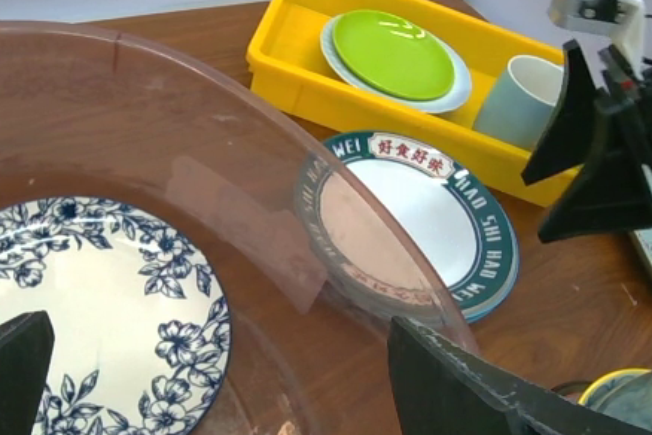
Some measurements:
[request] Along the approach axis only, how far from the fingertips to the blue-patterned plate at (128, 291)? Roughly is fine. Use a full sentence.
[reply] Ignoring sideways offset, the blue-patterned plate at (128, 291) is ahead of the fingertips along the tool axis by 7 inches.
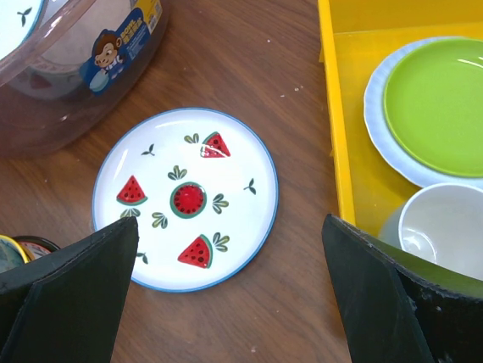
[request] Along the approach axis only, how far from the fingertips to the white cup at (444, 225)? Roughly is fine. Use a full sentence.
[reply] Ignoring sideways offset, the white cup at (444, 225) is ahead of the fingertips along the tool axis by 3 inches.
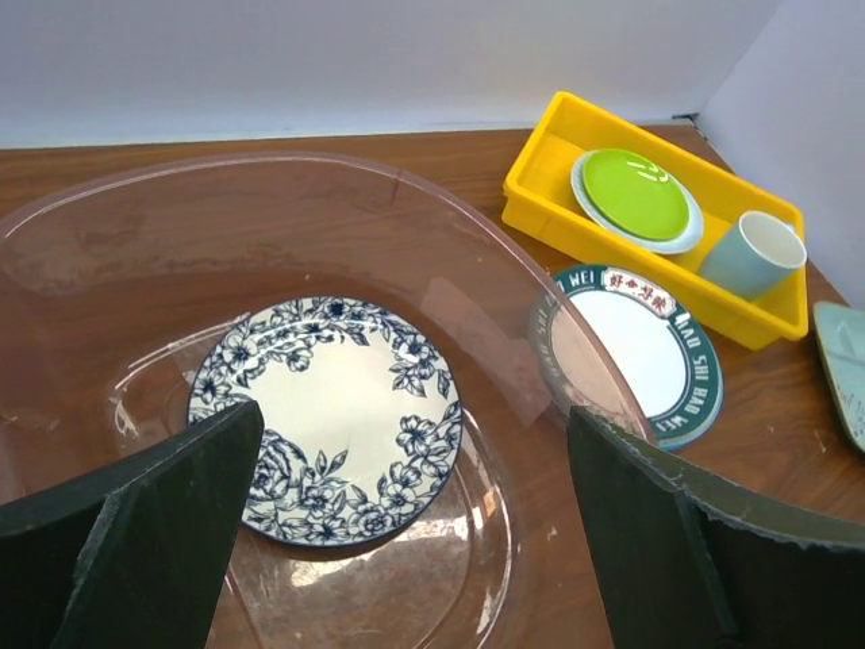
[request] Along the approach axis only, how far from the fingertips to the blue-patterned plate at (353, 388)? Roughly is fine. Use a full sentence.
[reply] Ignoring sideways offset, the blue-patterned plate at (353, 388) is ahead of the fingertips along the tool axis by 7 inches.
